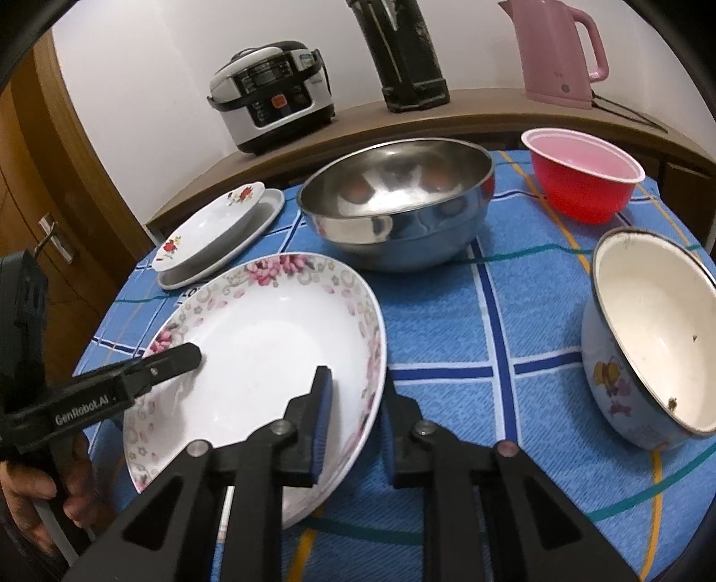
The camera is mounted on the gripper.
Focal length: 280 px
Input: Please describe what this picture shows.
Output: The picture shows a gripper holding a floral-rimmed white plate above a table with a blue checked cloth, with bowls and other plates nearby and kitchen appliances on a wooden surface behind.
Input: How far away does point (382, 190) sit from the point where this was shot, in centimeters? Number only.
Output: 20.0
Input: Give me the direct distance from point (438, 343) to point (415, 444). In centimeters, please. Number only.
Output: 6.8
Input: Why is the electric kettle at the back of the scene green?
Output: The electric kettle is pink rather than green.
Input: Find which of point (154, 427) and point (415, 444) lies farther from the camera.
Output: point (154, 427)
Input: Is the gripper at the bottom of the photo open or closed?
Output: The gripper is nearly closed, with its jaws on either side of the plate's rim.
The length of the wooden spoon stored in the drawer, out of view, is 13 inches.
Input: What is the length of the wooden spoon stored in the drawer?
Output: 13 inches.
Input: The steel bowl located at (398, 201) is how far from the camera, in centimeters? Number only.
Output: 19.9
